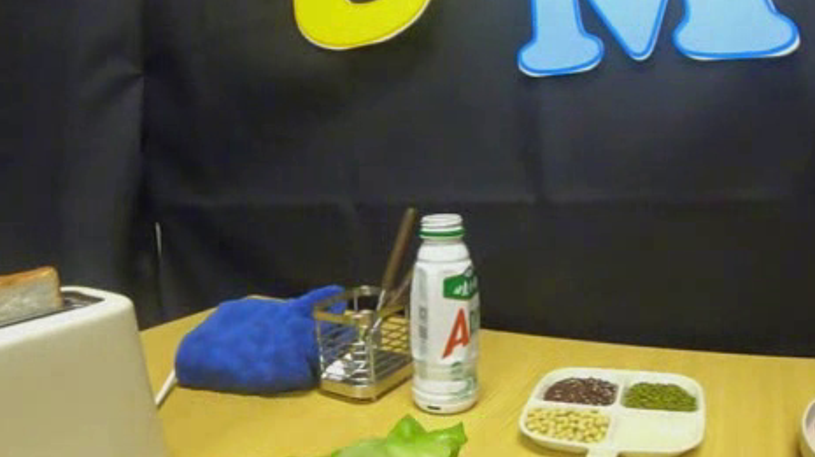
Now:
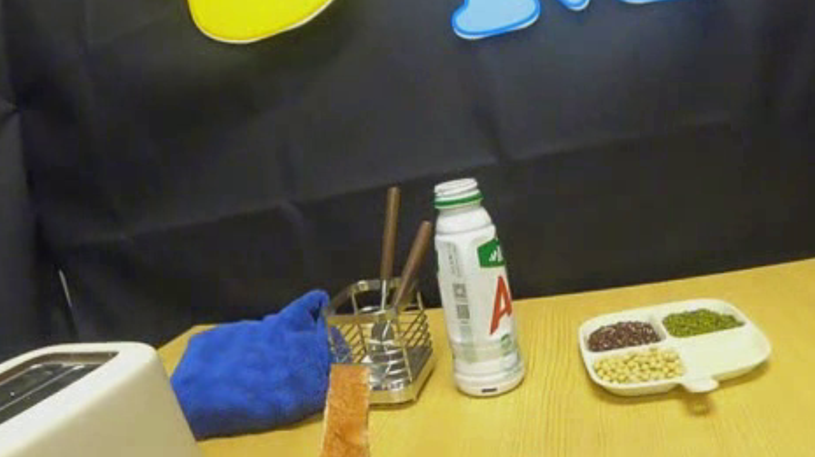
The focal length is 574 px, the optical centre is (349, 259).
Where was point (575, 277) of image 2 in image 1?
[586, 325]
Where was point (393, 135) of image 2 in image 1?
[448, 158]
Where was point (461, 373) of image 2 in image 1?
[416, 387]
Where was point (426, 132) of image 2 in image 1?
[478, 160]
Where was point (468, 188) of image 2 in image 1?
[453, 223]
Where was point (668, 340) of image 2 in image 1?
[615, 406]
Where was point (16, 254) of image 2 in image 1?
[117, 205]
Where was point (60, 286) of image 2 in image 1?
[154, 237]
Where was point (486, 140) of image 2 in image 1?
[528, 178]
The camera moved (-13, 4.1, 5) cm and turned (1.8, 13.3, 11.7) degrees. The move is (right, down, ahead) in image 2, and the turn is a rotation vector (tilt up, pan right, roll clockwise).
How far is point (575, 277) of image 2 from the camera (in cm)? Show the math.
Match in image 1: (586, 325)
Lens distortion: too large to triangulate
Estimated depth ~ 66.9 cm
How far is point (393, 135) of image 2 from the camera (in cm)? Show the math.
Match in image 1: (448, 158)
Lens distortion: too large to triangulate
Estimated depth ~ 71.0 cm
